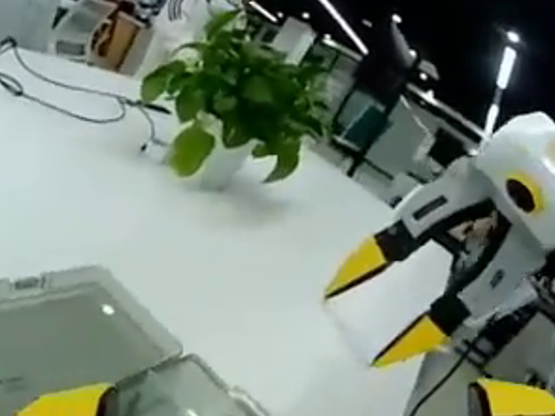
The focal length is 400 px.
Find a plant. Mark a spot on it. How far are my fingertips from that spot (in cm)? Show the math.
Where the fingertips would meet: at (301, 399), depth ≈ 11.6 cm
Plant: at (229, 82), depth ≈ 63.6 cm
Forward = object depth - fingertip depth = 63.6 - 11.6 = 52.0 cm
Right of the fingertips ≈ -10.5 cm
Down from the fingertips ≈ -27.7 cm
Distance = sqrt(forward^2 + right^2 + down^2) = sqrt(52.0^2 + (-10.5)^2 + (-27.7)^2) = 59.8 cm
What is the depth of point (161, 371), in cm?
25.3
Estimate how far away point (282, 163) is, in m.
0.708
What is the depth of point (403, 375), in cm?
51.5
